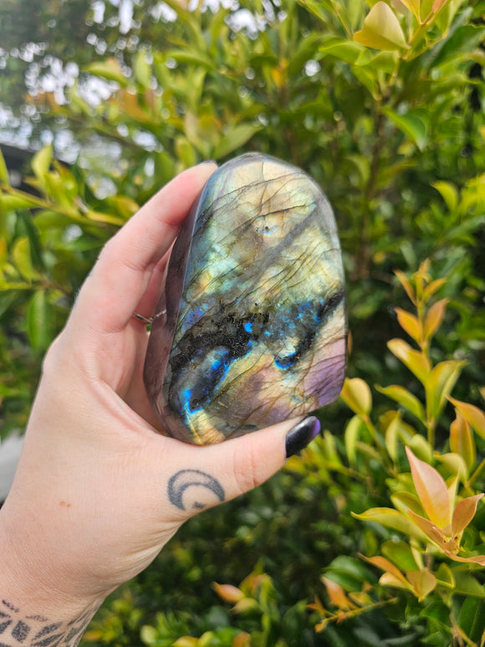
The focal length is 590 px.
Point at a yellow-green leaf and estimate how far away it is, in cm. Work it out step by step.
Pixel: (430, 490)
Endpoints: (407, 447), (446, 525)
Size in pixels = sqrt((446 - 407)^2 + (525 - 447)^2) = 87 px
Real size ≈ 4.8 cm
Distance from the camera = focal length * real size / size in pixels = 590 * 4.8 / 87 = 32.6 cm
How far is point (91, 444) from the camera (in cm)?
39.9
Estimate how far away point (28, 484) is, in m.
0.404
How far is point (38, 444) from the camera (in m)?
0.410
